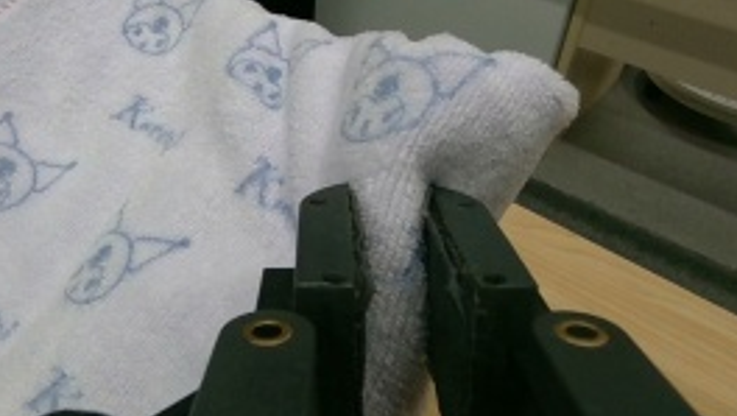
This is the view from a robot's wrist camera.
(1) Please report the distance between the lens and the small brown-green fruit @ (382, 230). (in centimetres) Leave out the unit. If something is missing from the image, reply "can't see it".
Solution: can't see it
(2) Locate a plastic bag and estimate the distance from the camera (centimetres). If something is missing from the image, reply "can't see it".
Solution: can't see it
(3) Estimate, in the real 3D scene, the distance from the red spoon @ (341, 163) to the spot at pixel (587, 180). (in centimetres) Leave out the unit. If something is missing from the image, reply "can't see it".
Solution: can't see it
